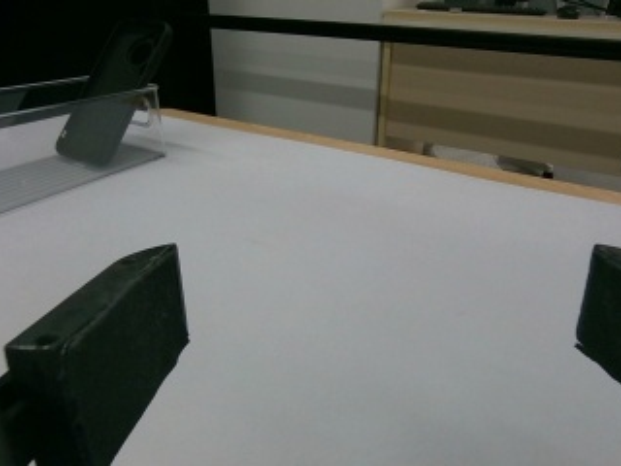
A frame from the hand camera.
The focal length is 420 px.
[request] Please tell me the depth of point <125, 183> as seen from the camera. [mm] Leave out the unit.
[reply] 408
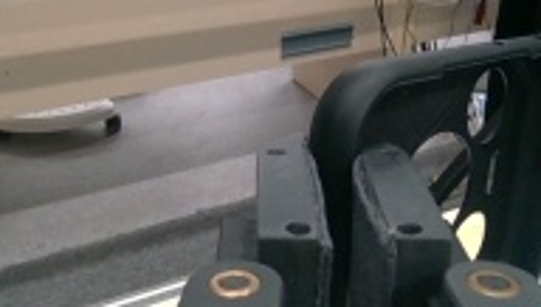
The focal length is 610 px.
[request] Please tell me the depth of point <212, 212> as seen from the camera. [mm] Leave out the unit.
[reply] 1574
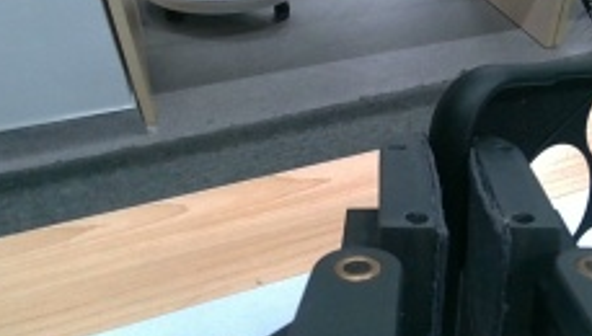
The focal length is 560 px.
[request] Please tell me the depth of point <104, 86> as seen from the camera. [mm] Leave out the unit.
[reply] 1330
